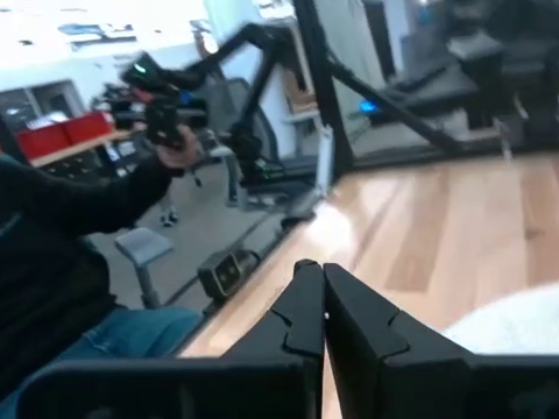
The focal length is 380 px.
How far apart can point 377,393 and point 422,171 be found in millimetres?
673

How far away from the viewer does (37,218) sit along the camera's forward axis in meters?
0.604

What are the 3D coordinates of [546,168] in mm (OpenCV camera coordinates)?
(393, -61, 545)

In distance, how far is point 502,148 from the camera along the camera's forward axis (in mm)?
635

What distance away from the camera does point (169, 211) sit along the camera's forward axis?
138.16 inches

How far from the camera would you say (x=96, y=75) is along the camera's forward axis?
166.21 inches

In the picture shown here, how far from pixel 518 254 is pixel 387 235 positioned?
6.26 inches

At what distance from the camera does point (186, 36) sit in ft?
15.218

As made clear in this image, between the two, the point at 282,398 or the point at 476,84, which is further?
the point at 476,84

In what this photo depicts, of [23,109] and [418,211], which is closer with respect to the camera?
[418,211]

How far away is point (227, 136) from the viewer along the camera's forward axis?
0.854 m

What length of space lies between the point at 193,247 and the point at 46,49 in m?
2.773

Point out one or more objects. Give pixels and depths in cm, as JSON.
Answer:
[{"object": "seated person", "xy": [16, 268], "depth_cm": 54.6}]

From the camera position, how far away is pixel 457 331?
310mm

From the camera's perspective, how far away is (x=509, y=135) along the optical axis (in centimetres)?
64.2

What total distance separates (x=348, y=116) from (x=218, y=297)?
48.8cm

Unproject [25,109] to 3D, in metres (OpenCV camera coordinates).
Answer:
(-2.450, -0.959, 3.664)

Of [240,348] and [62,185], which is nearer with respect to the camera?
[240,348]
